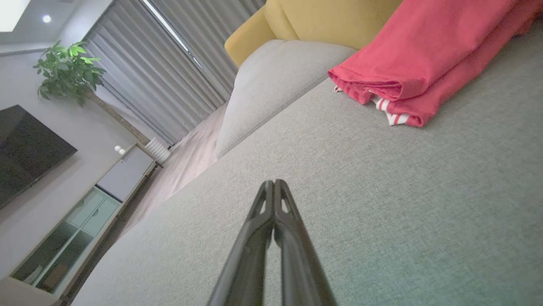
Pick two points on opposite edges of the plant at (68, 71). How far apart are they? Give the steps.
Real size: about 67.1 cm
Endpoints: (64, 96), (73, 43)
Size in the image = sqrt((73 - 64)^2 + (96 - 43)^2) = 54 px
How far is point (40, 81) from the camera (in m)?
2.453
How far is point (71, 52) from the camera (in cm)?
246.5
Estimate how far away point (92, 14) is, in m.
2.740
